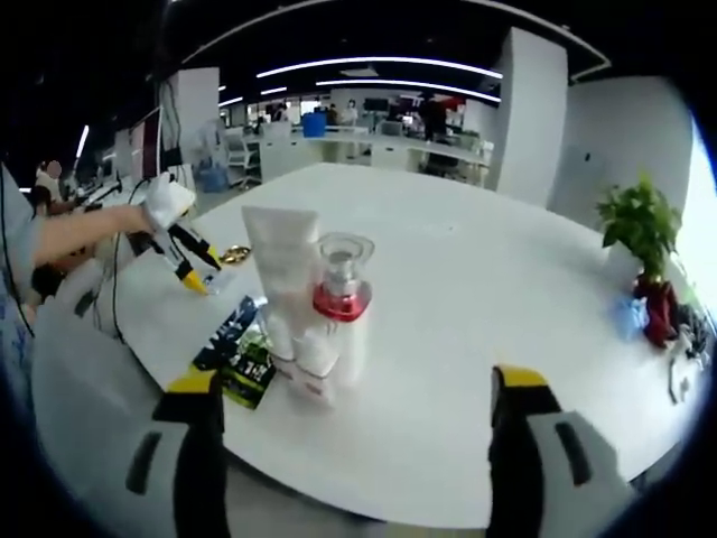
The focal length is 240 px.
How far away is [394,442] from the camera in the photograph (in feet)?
0.594

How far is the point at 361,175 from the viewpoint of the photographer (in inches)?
37.61

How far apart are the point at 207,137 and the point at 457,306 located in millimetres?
4317

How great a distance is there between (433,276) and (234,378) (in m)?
0.344

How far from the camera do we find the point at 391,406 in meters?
0.215

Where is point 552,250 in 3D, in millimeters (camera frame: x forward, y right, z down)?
(509, 574, -51)

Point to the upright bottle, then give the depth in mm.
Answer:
(340, 319), 160 mm

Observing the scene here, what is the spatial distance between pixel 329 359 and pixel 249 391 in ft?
0.427

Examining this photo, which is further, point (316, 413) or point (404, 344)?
point (404, 344)

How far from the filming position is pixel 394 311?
330 millimetres

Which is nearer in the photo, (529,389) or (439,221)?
(529,389)

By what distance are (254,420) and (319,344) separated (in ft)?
0.454

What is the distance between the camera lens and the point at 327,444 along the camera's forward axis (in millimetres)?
178

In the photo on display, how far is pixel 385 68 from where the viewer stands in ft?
12.845

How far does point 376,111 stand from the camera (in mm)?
4338

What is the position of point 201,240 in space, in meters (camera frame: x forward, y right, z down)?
(0.358, -0.280, -0.050)

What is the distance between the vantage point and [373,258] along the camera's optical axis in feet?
1.435

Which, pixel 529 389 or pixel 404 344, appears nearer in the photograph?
pixel 529 389
